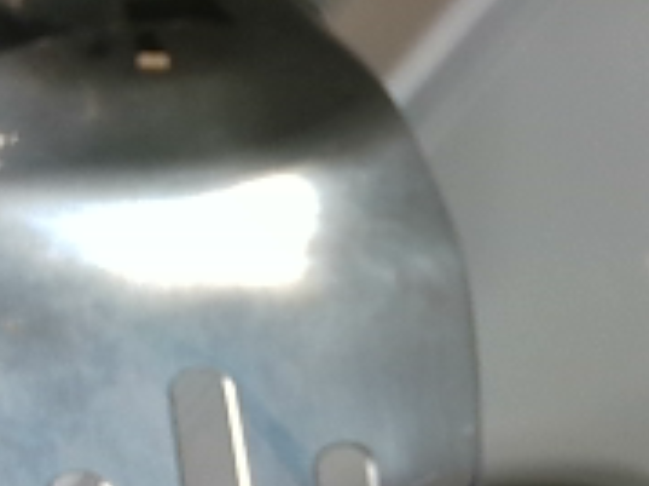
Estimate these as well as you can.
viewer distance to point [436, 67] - 18.3cm
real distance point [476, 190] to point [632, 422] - 7.7cm
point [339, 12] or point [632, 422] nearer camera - Point [339, 12]
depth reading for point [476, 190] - 19.6cm
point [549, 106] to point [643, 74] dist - 1.7cm
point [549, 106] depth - 19.0cm
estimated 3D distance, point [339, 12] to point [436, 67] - 1.9cm
